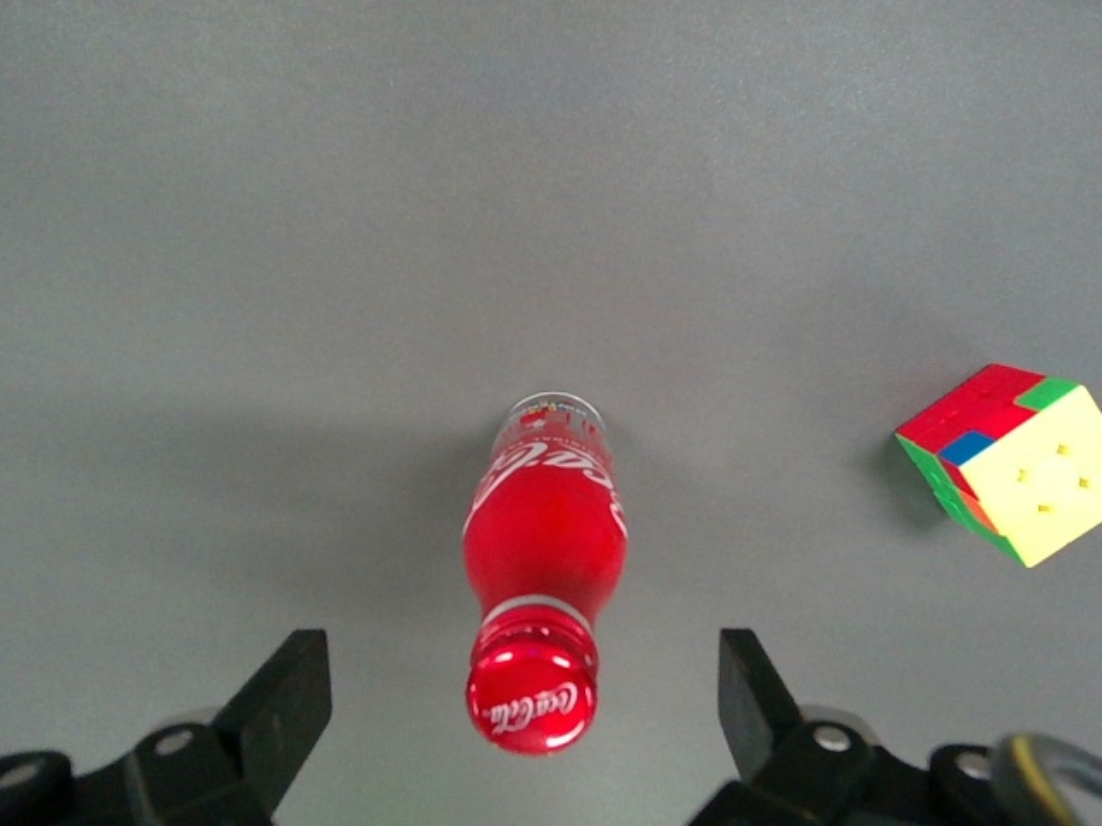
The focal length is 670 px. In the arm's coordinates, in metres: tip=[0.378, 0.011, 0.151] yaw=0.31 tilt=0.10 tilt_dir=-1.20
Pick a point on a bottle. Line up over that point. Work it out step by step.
Bottle: pixel (543, 594)
Going straight down, the gripper lands at: (517, 641)
Offset right in the image ≈ 0.006 m
Offset up in the image ≈ 0.004 m
Image right, in the arm's axes = (cos(yaw), sin(yaw)) = (cos(0.31), sin(0.31)) = (0.952, 0.305)
Image up, in the arm's axes = (-sin(yaw), cos(yaw)) = (-0.305, 0.952)
Move = offset right × image right + offset up × image up = 0.006 × (0.952, 0.305) + 0.004 × (-0.305, 0.952) = (0.004, 0.006) m
Goal = tip + move = (0.378, 0.011) + (0.004, 0.006) = (0.382, 0.017) m
Distance to move = √(0.004² + 0.006²) = 0.007 m
Lined up before the move (within 0.02 m)? 0.007 < 0.02, so yes
